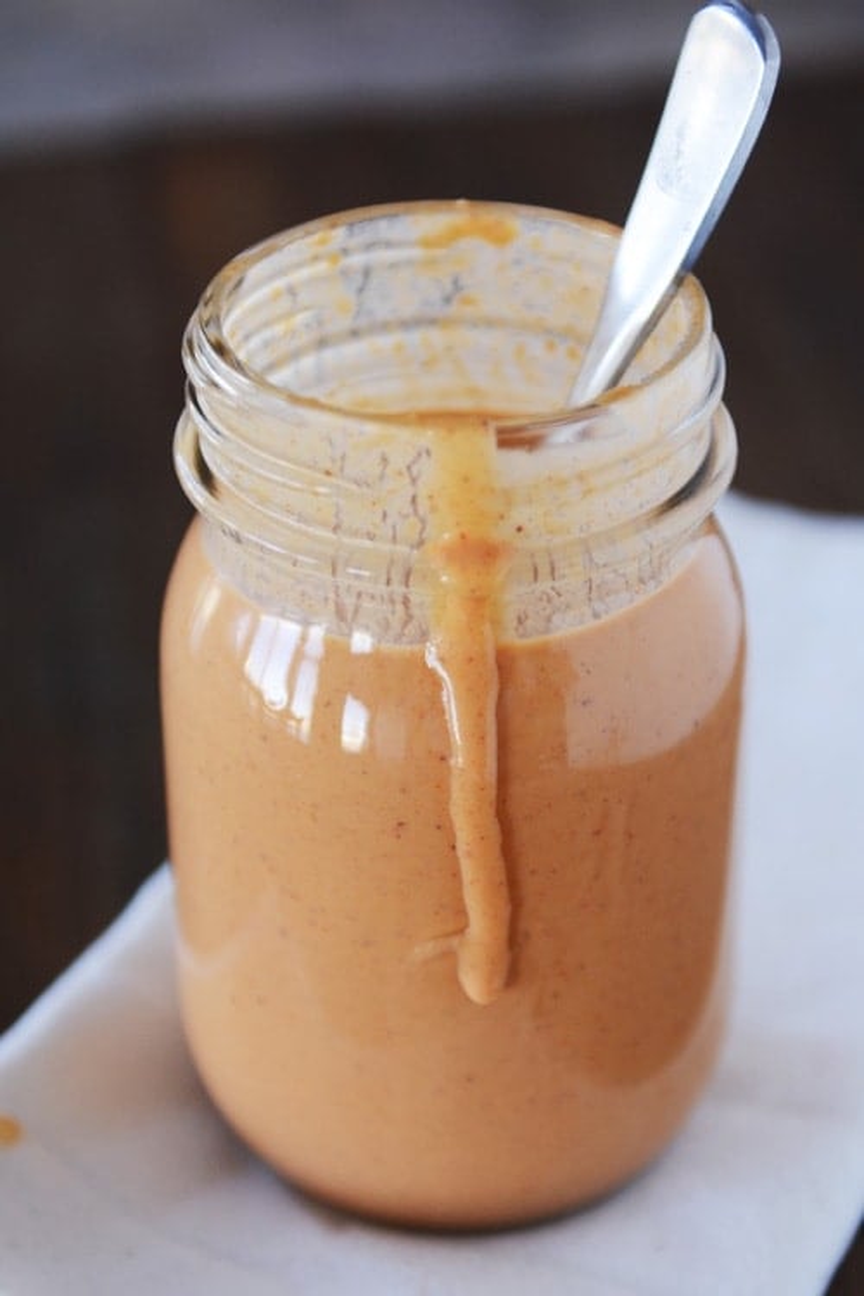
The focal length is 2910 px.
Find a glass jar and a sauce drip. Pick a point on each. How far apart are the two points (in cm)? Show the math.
Glass jar: at (446, 714), depth: about 37.9 cm
Sauce drip: at (470, 690), depth: about 37.6 cm
Offset across the image: about 0.4 cm
Depth offset = 37.9 - 37.6 = 0.3 cm
Straight-line distance = sqrt(offset across the image^2 + depth offset^2) = sqrt(0.4^2 + 0.3^2) = 0.5 cm
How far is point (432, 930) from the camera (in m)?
0.391
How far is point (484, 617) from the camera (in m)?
0.376
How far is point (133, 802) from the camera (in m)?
0.521
